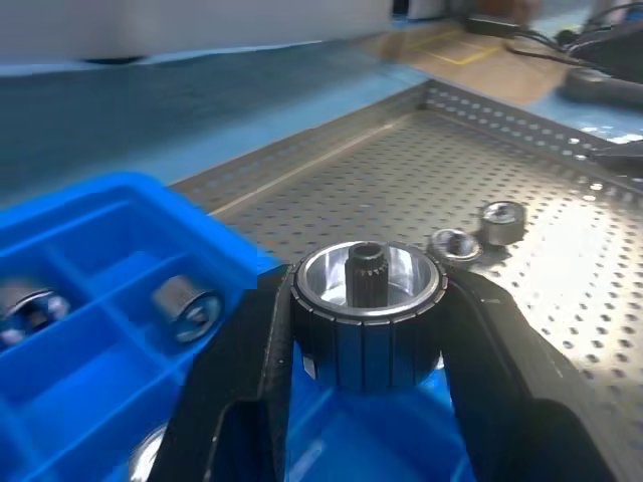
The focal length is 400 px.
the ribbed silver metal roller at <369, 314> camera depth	7.8 centimeters
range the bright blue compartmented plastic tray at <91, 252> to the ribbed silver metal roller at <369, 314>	20.2 centimeters
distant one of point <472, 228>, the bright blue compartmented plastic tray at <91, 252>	Point <472, 228>
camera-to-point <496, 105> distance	48.2 centimeters
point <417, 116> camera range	51.2 centimeters
